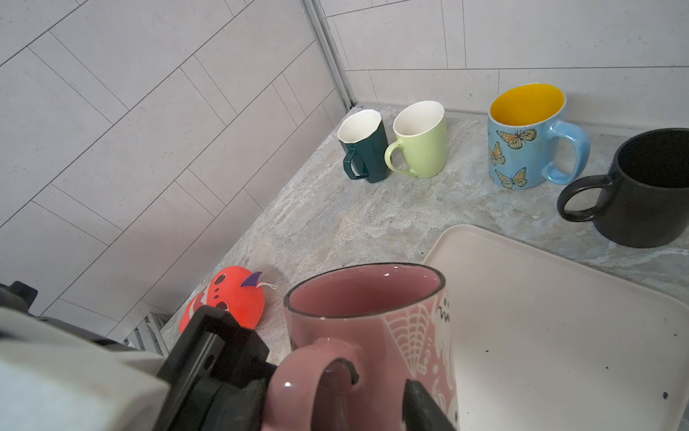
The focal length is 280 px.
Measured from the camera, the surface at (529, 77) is 50.6 cm away.
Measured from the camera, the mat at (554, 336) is 31.6 cm away.
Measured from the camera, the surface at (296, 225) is 60.2 cm away.
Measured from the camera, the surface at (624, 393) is 26.9 cm away.
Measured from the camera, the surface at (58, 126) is 45.6 cm away.
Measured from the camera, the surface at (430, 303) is 11.2 cm away.
